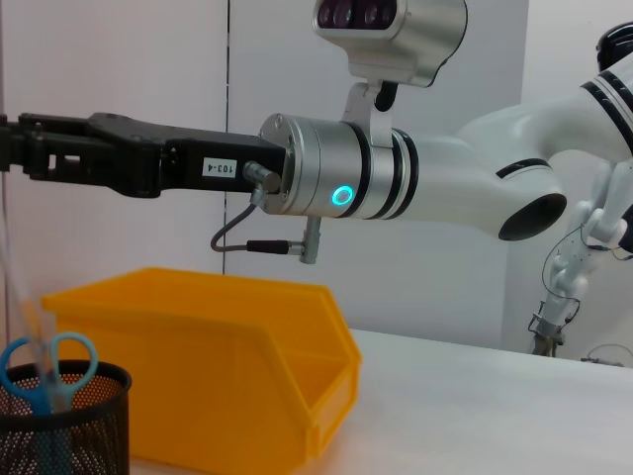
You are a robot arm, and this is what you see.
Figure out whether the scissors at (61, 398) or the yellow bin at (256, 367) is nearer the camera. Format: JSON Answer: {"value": "scissors"}
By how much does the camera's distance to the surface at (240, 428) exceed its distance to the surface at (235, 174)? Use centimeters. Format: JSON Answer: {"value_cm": 9.4}
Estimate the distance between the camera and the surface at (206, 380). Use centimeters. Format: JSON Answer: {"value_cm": 42.1}
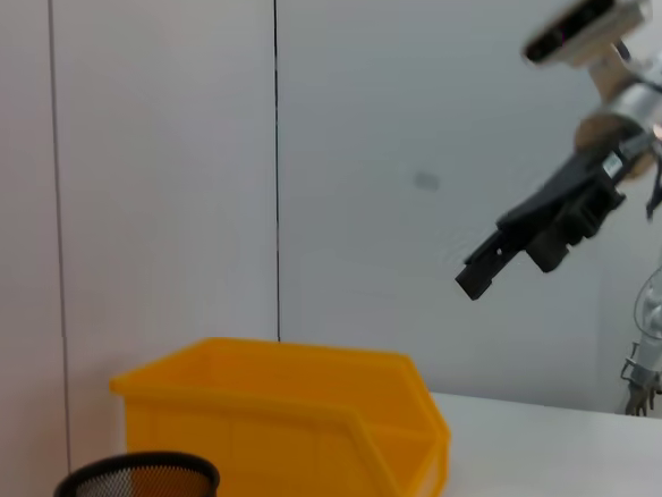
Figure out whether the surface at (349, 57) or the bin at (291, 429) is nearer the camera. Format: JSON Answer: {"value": "bin at (291, 429)"}
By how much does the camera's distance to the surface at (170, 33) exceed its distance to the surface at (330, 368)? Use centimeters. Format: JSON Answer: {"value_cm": 10.9}
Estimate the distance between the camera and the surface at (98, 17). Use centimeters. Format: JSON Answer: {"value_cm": 57.5}
